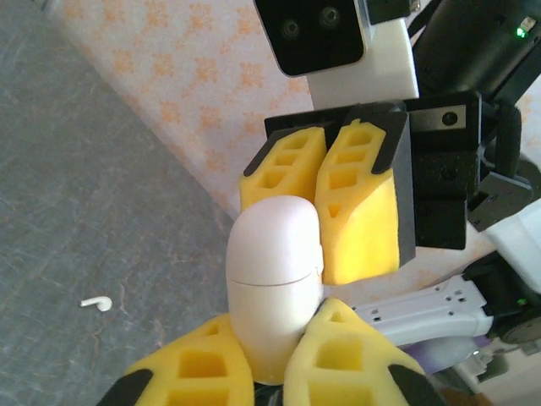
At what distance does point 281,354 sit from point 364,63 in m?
0.129

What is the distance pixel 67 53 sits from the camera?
0.626 meters

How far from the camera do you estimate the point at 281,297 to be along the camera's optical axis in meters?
0.073

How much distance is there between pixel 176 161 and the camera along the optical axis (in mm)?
684

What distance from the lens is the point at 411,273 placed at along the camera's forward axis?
718 millimetres

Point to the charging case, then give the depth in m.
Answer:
(272, 271), 0.072 m

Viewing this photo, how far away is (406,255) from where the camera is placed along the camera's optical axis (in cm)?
12.2

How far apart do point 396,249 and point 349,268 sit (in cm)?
2.3

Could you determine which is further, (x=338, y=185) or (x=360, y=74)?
(x=360, y=74)

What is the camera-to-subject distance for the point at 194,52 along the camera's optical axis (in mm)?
658

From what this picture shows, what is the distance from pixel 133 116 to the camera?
66.6cm

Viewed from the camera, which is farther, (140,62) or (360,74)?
(140,62)

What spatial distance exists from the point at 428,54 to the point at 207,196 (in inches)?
21.69

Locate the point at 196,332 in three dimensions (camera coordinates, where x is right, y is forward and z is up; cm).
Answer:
(-1.7, 7.8, -3.0)

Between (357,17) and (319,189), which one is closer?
(319,189)

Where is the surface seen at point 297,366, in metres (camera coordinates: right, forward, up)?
(0.006, 0.062, -0.031)

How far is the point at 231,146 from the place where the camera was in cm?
71.2

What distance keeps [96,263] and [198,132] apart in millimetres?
385
